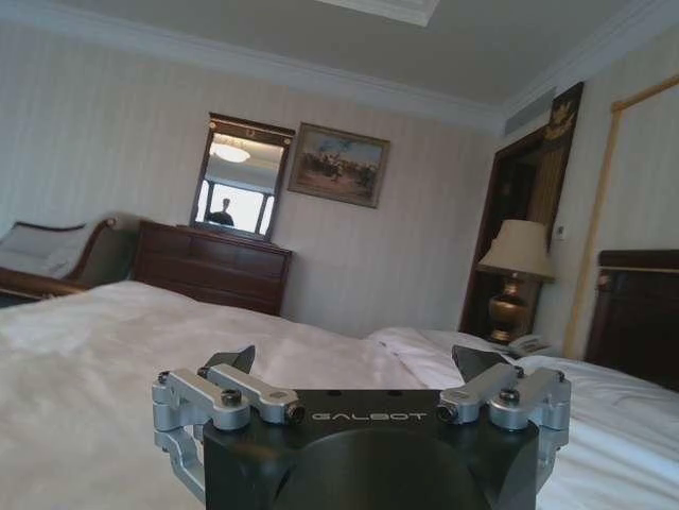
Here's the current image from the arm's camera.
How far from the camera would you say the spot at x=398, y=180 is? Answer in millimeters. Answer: 3632 millimeters
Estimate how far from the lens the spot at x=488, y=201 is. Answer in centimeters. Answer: 356.0 centimeters
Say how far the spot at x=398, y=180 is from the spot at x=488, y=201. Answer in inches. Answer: 31.3 inches
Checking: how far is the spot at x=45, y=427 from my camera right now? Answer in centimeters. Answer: 51.2 centimeters
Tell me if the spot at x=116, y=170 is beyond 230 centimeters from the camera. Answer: yes
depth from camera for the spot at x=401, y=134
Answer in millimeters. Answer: 3627 millimeters
